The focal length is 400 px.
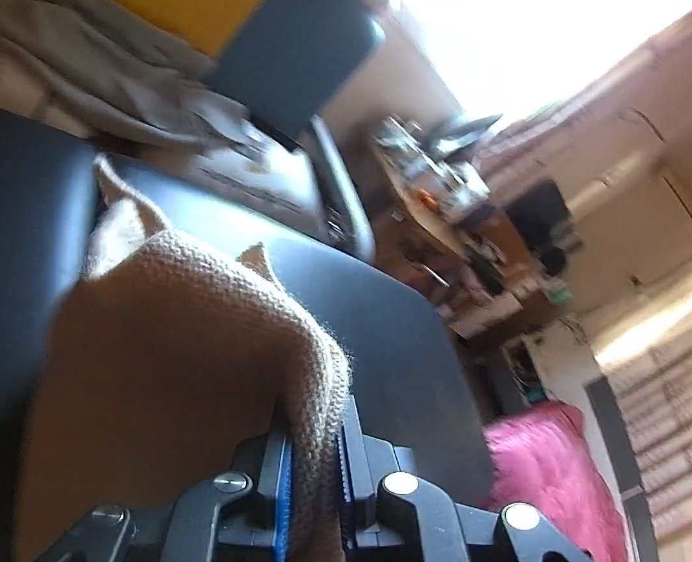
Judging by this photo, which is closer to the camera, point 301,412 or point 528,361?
point 301,412

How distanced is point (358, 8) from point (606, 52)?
124.5 centimetres

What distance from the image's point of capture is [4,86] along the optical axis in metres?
0.387

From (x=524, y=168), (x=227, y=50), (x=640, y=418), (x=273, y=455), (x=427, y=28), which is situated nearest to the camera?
(x=273, y=455)

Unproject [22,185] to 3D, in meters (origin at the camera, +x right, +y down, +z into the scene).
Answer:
(-0.315, -0.100, 0.288)

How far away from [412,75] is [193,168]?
1.001 m

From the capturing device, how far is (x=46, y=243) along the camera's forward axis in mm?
288

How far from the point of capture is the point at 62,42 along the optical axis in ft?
1.511

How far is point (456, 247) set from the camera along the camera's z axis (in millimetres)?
1558

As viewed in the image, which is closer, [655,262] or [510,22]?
[510,22]

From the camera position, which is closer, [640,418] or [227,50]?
[227,50]

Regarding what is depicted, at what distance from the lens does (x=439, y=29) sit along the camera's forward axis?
4.009 feet

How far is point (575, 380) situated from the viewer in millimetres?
2433

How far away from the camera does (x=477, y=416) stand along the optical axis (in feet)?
2.878

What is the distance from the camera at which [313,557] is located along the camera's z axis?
0.092m

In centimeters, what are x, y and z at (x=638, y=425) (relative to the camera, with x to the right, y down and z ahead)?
(206.6, 96.5, 208.8)

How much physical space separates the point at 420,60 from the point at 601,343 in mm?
2312

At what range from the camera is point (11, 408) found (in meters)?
0.201

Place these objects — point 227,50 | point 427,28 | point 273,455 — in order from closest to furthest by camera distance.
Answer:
point 273,455
point 227,50
point 427,28

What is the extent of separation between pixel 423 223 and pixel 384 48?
63.3 centimetres

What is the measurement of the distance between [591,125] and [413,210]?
3.514 feet

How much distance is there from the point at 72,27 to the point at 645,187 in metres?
3.389

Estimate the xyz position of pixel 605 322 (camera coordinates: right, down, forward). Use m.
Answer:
(1.917, 0.282, 2.463)
